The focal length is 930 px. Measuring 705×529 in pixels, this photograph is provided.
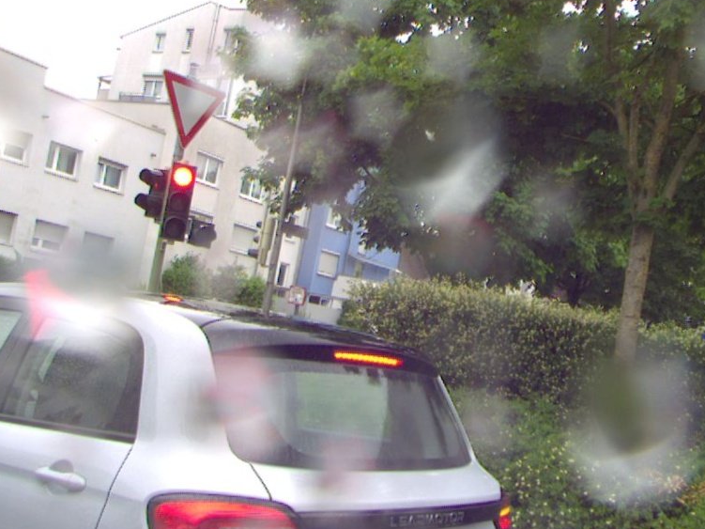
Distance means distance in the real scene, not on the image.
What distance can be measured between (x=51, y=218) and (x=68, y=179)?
1808 mm

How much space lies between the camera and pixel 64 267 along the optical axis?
1453 inches

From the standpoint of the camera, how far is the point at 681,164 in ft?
27.0

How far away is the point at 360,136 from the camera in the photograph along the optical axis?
1652cm

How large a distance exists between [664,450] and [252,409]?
20.3 feet

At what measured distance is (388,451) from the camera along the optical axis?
133 inches

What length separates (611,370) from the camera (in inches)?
323

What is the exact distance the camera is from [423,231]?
16779mm

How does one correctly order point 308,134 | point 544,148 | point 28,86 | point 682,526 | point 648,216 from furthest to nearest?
point 28,86 > point 308,134 > point 544,148 > point 648,216 > point 682,526

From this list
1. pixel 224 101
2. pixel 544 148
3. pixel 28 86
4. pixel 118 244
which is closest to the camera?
pixel 544 148

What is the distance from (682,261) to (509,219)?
9188 mm

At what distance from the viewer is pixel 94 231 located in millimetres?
42420

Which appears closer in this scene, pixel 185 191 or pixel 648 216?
pixel 648 216

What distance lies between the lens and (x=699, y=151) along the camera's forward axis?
309 inches

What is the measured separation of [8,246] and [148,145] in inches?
340

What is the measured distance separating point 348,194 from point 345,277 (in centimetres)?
3787

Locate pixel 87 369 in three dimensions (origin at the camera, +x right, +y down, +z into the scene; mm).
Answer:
(-930, 358, 3257)

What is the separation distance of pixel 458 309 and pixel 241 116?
796cm

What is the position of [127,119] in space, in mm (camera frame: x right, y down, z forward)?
(-10318, -6342, 43299)

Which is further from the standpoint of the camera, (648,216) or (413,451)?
(648,216)

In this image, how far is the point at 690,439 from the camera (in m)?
7.82

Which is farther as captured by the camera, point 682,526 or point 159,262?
point 159,262

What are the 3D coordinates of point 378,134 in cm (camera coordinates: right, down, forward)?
(53, -242, 1840)
